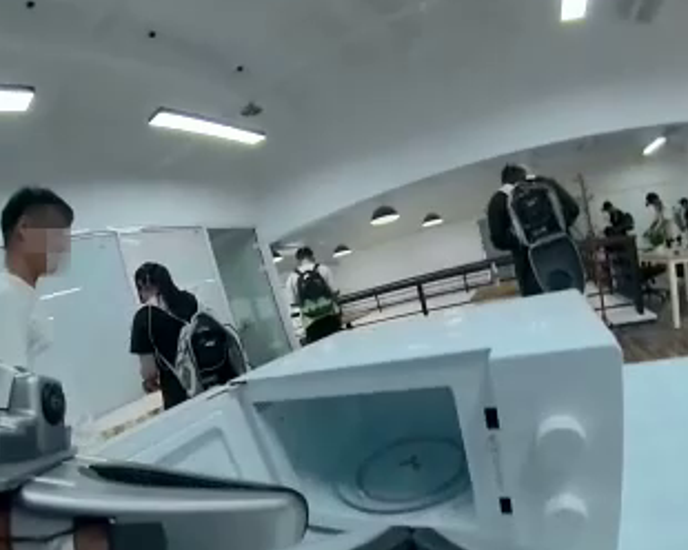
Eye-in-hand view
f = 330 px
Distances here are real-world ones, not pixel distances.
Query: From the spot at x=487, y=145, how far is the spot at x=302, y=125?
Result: Approximately 2.29 m.
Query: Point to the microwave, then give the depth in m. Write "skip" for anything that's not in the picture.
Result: x=442, y=422, 0.51 m
